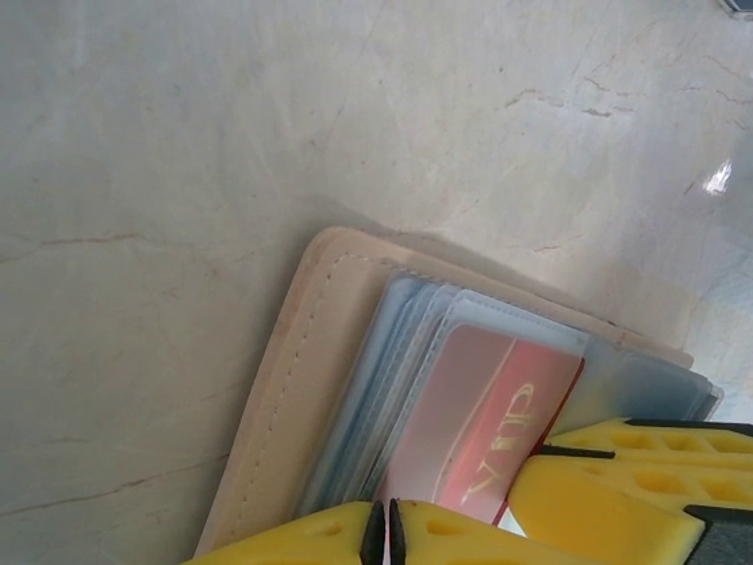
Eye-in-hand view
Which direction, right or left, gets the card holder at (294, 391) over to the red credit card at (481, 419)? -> Right.
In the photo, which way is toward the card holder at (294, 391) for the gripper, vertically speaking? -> Up.
